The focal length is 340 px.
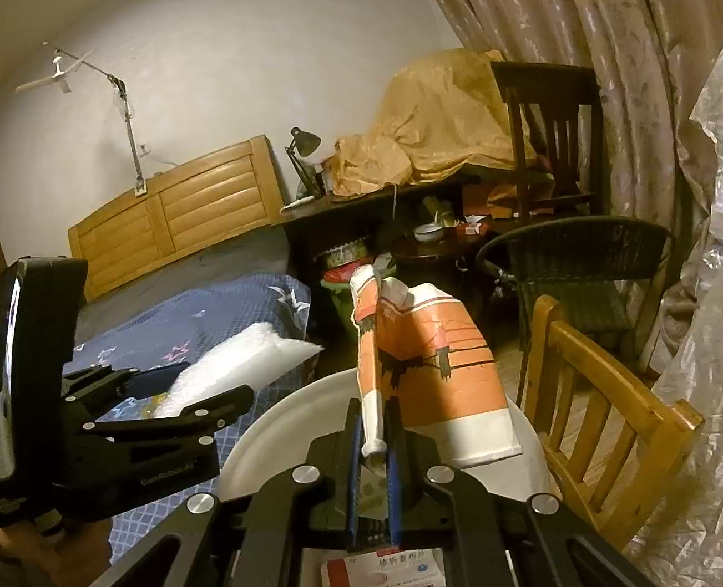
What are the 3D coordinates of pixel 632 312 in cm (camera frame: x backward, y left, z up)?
(-74.5, -76.6, -3.6)

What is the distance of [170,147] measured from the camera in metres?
1.645

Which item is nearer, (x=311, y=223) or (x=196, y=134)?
(x=311, y=223)

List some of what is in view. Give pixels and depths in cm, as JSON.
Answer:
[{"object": "bucket", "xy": [274, 442], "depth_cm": 28.3}, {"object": "wooden chair", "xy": [596, 409], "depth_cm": 26.5}, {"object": "box", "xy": [380, 578], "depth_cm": 25.4}]

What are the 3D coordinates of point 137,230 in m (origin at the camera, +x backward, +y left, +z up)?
(-1.704, 1.339, 0.400)

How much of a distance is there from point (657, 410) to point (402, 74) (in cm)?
176.8

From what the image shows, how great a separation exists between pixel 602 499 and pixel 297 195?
1896mm

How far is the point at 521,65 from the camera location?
0.690m

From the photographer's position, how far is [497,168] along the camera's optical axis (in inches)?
40.35

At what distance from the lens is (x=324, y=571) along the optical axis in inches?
10.85

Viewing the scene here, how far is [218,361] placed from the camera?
0.200m

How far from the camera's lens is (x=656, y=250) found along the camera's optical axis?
45.6 centimetres

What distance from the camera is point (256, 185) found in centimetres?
176.1

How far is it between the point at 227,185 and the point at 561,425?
6.153 feet

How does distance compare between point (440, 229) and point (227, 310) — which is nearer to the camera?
point (227, 310)

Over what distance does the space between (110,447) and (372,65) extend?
6.956 feet

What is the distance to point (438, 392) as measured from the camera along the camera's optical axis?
124mm
